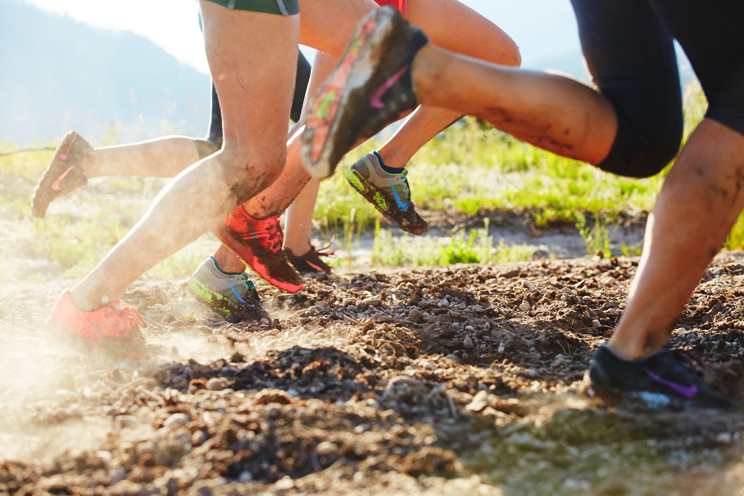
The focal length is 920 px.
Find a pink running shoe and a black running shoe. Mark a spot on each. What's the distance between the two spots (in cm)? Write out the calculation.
Pink running shoe: pixel (100, 327), depth ≈ 174.4 cm
Black running shoe: pixel (363, 90), depth ≈ 149.2 cm
Gap in the image plane ≈ 64.6 cm
Depth gap = 174.4 - 149.2 = 25.2 cm
Distance = √(gap in the image plane² + depth gap²) = √(64.6² + 25.2²) = 69.3 cm
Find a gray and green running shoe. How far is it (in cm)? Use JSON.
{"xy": [386, 192], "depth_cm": 218.9}
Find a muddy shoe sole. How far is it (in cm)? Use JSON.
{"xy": [61, 173], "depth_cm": 232.3}
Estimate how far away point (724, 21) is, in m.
1.49
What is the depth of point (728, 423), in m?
1.43
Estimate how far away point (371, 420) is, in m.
1.47
